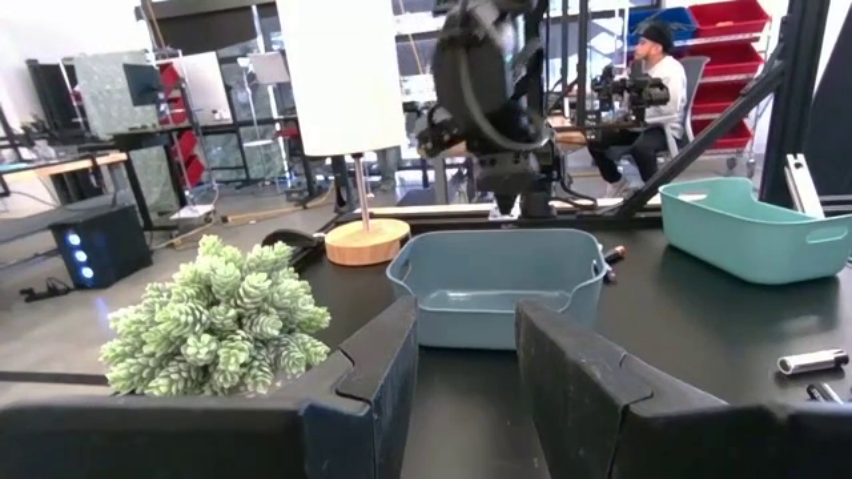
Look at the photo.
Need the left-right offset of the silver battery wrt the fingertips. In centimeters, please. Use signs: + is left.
-28.3
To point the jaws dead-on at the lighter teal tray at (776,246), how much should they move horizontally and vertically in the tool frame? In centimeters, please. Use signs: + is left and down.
-31.9, 8.6
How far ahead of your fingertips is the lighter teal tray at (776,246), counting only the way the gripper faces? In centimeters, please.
28.6
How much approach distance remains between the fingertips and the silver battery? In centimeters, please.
17.0
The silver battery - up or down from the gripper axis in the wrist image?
down
